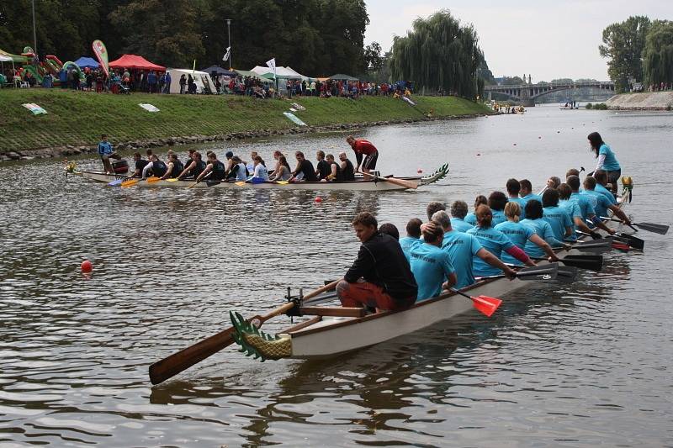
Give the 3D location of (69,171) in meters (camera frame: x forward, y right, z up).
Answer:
(37.75, -12.12, 2.37)

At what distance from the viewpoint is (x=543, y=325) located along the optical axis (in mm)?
13133

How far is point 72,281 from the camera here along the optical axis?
16.8 m

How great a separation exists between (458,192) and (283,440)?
2246 centimetres

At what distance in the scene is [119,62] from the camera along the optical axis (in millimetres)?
66875

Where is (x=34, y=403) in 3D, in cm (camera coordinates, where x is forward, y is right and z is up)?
(1028, -373, -222)

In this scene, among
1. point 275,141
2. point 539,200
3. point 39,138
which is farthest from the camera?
point 275,141

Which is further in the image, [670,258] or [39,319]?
[670,258]

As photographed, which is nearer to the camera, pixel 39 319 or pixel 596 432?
pixel 596 432

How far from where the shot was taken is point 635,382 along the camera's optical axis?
10.5 meters

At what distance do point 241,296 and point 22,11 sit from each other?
228ft

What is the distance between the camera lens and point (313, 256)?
18.6 metres

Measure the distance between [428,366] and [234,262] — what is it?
794 cm

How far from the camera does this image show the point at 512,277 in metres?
13.9

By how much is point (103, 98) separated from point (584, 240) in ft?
160

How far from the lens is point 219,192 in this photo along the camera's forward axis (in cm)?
3203

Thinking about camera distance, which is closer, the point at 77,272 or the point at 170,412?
the point at 170,412

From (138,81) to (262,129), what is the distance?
11.0m

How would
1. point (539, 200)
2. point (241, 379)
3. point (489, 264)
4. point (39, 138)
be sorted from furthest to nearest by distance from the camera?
point (39, 138)
point (539, 200)
point (489, 264)
point (241, 379)

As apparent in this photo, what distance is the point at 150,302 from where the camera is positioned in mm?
15047

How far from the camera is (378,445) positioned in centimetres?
891

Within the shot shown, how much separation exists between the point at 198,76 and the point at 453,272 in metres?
67.3

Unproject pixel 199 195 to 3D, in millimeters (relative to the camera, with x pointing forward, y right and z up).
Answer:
(31266, -5137, 1075)
